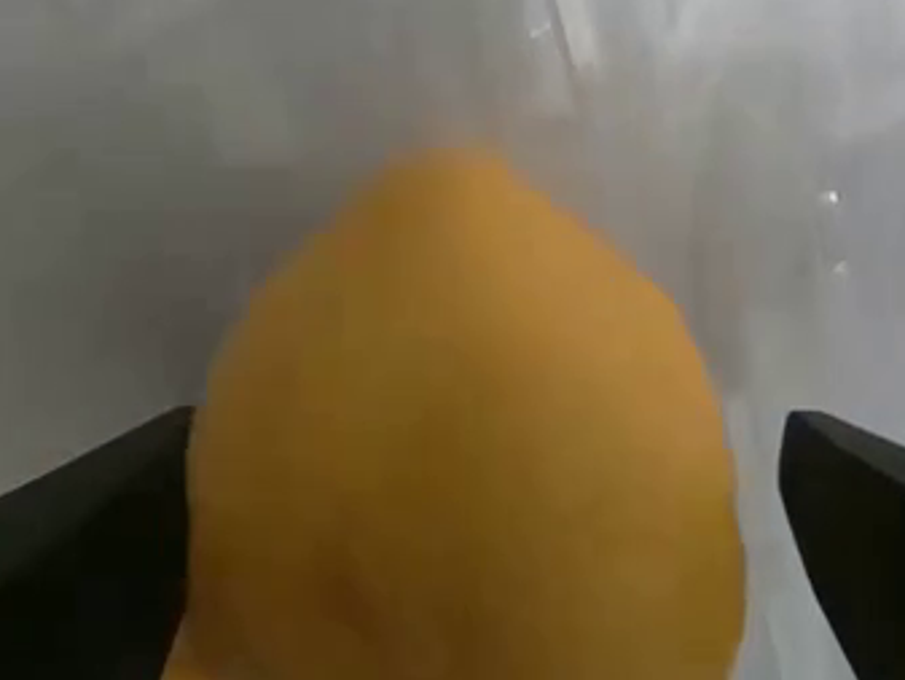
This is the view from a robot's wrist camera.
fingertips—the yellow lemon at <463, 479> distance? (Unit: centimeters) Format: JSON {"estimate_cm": 2.8}
